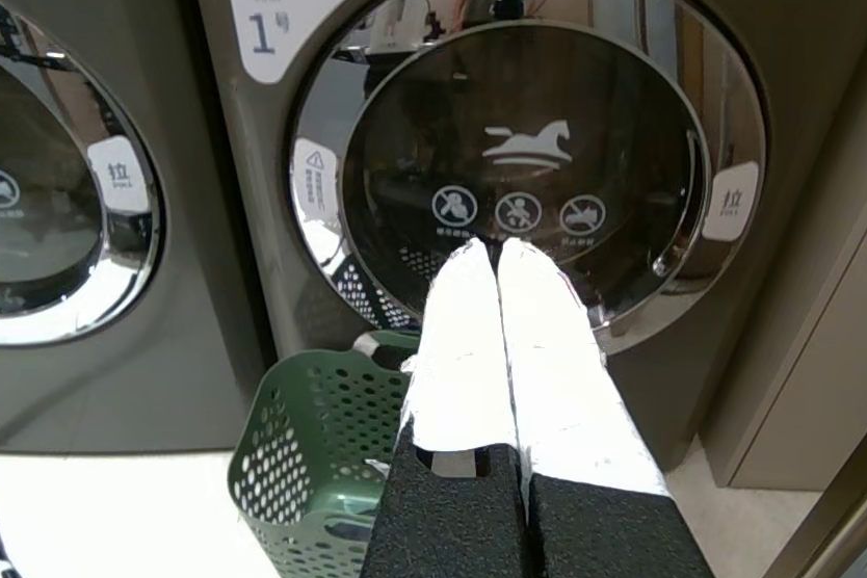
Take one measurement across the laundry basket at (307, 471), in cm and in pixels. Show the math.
True size ~ 30.0 cm
Endpoints: (281, 577), (337, 351)
Size in pixels = sqrt((337 - 281)**2 + (577 - 351)**2) = 233 px
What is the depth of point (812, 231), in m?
0.84
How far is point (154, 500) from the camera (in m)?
1.12
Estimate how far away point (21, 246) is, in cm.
86.9
